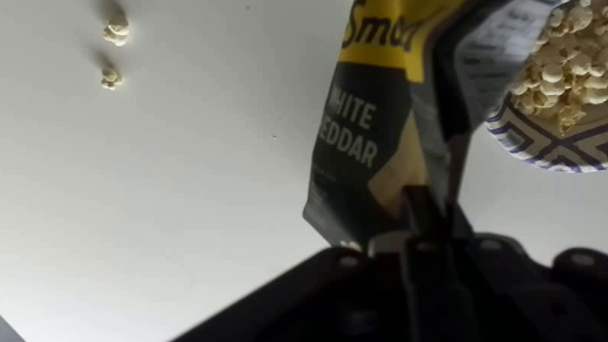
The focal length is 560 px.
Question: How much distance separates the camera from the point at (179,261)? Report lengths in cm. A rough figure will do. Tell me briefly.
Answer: The point at (179,261) appears at a camera distance of 58 centimetres.

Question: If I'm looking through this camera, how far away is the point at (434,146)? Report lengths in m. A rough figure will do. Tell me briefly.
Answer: The range from the camera to the point at (434,146) is 0.14 metres.

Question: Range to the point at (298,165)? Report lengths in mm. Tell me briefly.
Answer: The point at (298,165) lies at roughly 483 millimetres from the camera.

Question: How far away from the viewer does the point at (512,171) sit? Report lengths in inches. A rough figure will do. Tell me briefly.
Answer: The camera is separated from the point at (512,171) by 18 inches.

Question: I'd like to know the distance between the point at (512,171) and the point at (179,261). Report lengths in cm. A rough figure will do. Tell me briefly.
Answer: The real-world distance between the point at (512,171) and the point at (179,261) is approximately 34 centimetres.

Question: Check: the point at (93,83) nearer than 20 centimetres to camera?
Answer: No

